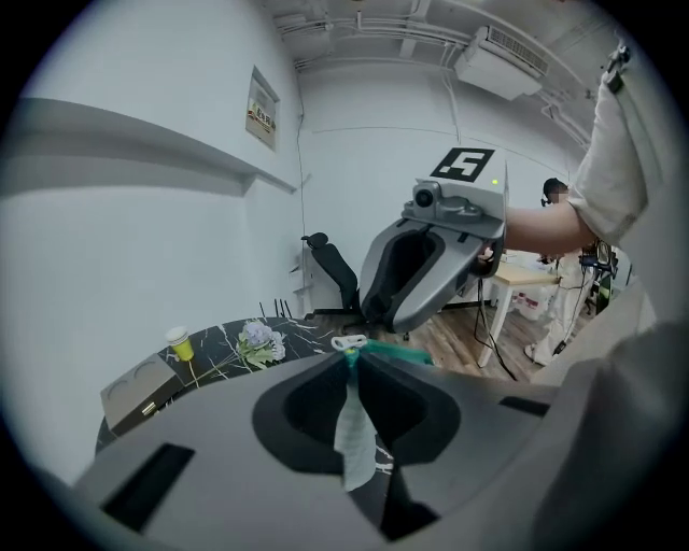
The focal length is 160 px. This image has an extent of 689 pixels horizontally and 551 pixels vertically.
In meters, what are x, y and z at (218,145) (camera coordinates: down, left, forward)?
(-0.564, 0.574, 0.488)

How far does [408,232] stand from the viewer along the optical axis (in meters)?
0.146

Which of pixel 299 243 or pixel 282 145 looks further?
pixel 299 243

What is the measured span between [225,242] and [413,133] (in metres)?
2.019

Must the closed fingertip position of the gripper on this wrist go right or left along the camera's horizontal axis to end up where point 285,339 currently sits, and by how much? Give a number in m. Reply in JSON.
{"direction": "left", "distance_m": 0.219}

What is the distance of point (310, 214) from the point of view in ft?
5.487

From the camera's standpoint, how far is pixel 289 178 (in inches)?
50.78

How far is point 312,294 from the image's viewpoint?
75.50 inches

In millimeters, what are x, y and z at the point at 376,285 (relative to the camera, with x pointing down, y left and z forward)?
(9, -21, 121)

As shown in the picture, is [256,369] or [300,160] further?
[300,160]

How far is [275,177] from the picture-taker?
1053 mm

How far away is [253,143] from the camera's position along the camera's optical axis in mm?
739

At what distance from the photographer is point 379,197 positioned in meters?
1.589

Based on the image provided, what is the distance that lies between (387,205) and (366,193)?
0.810ft

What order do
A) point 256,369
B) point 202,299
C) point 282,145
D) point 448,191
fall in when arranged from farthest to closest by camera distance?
point 282,145, point 202,299, point 256,369, point 448,191

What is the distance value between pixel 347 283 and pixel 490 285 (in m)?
1.958

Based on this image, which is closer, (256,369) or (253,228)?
(256,369)

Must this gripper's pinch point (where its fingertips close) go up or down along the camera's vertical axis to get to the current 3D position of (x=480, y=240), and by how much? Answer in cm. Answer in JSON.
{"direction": "up", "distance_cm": 7.9}

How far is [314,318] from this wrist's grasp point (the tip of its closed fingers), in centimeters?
195.7

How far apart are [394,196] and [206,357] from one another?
1.861 meters

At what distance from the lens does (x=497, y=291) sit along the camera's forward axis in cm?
179.4

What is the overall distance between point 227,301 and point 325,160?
1582 mm

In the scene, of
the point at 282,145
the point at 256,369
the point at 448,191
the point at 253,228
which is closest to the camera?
the point at 448,191

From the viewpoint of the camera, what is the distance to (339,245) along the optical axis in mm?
1766

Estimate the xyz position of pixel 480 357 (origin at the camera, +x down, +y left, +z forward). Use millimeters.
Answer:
(690, -1078, 1021)

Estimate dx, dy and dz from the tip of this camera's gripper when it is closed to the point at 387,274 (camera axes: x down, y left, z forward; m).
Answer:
(-0.052, -0.023, 0.017)

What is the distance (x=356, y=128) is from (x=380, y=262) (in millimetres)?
1966
